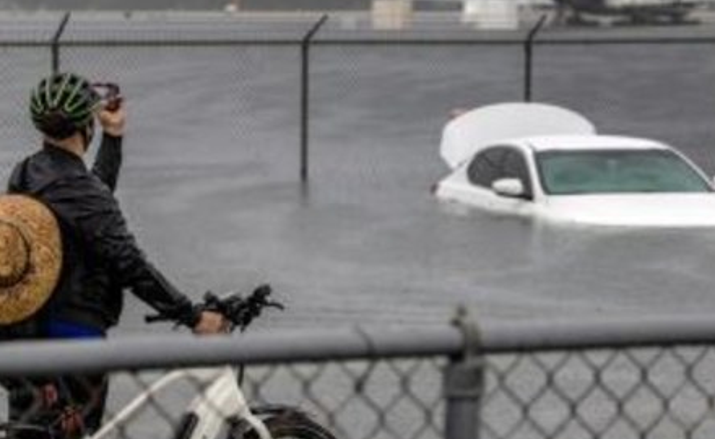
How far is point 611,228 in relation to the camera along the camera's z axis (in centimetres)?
1761

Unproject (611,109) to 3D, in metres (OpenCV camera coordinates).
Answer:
(7.17, -3.09, 52.72)

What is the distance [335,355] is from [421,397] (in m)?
6.20

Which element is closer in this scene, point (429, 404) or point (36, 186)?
point (36, 186)

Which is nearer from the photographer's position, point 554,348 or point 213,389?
point 554,348

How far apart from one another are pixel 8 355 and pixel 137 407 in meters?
1.95

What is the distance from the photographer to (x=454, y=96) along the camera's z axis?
5925cm

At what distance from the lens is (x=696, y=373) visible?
33.3ft

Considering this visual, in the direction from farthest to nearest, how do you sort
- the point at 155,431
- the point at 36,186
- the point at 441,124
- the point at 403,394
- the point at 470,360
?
the point at 441,124 > the point at 155,431 > the point at 36,186 > the point at 403,394 > the point at 470,360

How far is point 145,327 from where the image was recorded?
12.5 metres

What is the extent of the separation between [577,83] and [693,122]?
23.5 m

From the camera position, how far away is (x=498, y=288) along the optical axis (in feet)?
46.9

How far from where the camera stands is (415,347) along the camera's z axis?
3.53m

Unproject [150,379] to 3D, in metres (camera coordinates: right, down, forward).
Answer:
(-1.00, 0.77, 9.00)

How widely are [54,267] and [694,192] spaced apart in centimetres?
1335

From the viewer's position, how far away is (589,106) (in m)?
55.3

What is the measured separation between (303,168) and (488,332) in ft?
72.2

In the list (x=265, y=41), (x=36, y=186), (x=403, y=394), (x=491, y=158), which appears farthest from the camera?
(x=265, y=41)

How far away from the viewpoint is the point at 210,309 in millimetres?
5768

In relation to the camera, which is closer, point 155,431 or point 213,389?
point 213,389

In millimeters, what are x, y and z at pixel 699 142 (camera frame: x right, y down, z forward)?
(6856, -1547, 37496)

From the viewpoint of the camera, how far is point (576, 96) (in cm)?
6033

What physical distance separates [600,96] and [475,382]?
5782 cm
